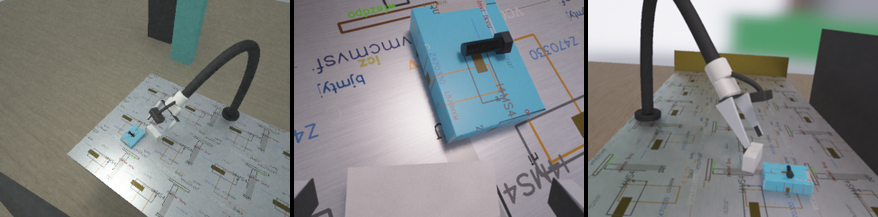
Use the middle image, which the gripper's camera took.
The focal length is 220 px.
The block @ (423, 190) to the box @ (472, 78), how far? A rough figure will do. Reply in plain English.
The block @ (423, 190) and the box @ (472, 78) are 9 cm apart.
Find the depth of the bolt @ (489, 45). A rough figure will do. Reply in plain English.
The bolt @ (489, 45) appears at a camera distance of 16 cm.
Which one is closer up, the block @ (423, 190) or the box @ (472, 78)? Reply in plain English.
Measured from the camera, the closer of the block @ (423, 190) and the box @ (472, 78) is the block.
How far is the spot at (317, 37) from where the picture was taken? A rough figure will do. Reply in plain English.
The estimated depth of the spot at (317, 37) from the camera is 18 cm.
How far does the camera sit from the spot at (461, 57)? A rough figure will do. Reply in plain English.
Along the camera's viewing axis, the spot at (461, 57) is 16 cm out.
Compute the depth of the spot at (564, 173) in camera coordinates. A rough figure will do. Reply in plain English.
Along the camera's viewing axis, the spot at (564, 173) is 18 cm out.
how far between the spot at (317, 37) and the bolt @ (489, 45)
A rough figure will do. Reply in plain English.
The real-world distance between the spot at (317, 37) and the bolt @ (489, 45) is approximately 14 cm.
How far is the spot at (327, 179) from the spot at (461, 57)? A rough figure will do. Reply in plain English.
The vector from the spot at (327, 179) to the spot at (461, 57) has a length of 13 cm.
